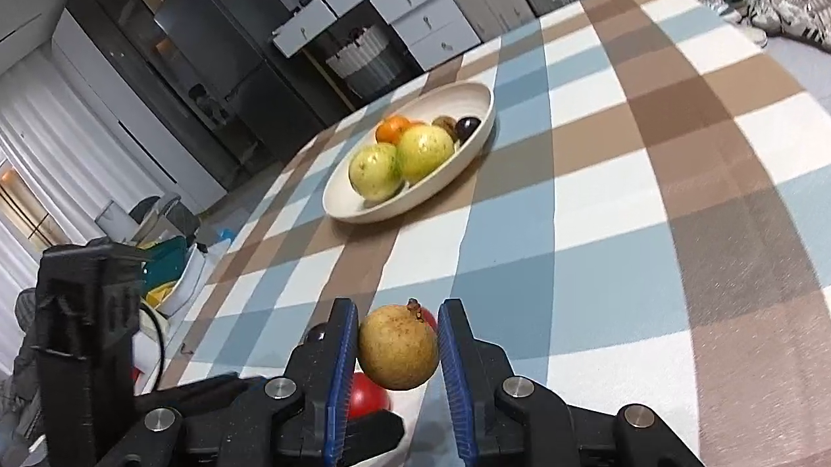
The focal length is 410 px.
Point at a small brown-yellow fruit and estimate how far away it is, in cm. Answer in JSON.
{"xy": [399, 348], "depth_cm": 11.7}
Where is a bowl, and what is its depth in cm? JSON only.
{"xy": [470, 94], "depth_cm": 40.7}
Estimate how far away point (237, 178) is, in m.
3.194
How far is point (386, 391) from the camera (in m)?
0.199
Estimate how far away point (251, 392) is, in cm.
7.6
